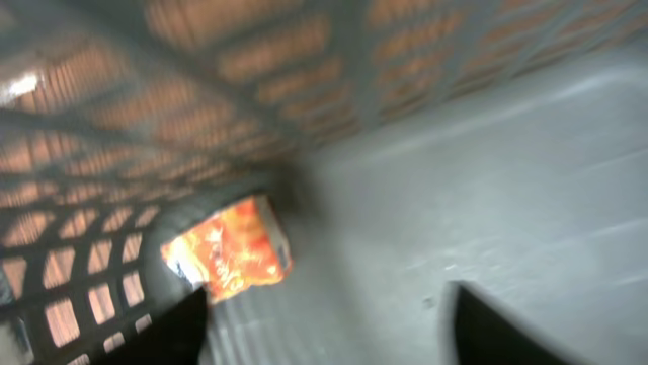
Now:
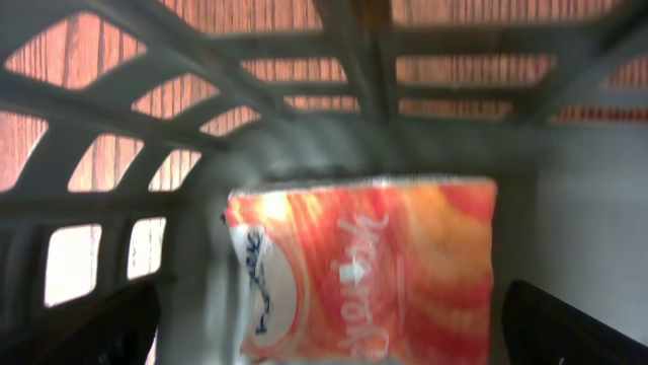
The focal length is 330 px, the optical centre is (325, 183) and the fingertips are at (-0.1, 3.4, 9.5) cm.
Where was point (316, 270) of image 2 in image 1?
[203, 261]
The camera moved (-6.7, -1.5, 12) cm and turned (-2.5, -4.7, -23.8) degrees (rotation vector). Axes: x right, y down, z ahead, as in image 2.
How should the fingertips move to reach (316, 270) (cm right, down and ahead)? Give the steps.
Same point in image 1: (203, 261)
Lens distortion: small
Corrected for the turn = (203, 261) rotated by (2.5, 4.7, 23.8) degrees = (216, 196)
Disparity in x = 216 - 316 = -100 px
Pixels from centre = 216 - 325 = -109 px
Depth = (focal length * move right - pixels from centre * move ahead) / disparity = (330 * (-6.7) - (-109) * 12) / (-100) = (-2211 - (-1308)) / (-100) = -903 / (-100) = 9.0 cm
Right of the camera = (x - centre x) * depth / focal length = (316 - 325) * 9.0 / 330 = -0.2 cm
Down from the camera = (y - centre y) * depth / focal length = (270 - 183) * 9.0 / 330 = 2.4 cm
Offset = (right, down, depth) - fingertips = (-0.2, 2.4, 9.0) - (-0.1, 3.4, 9.5) = (-0.1, -1.0, -0.5) cm
Would the fingertips close on that exact spot? maybe
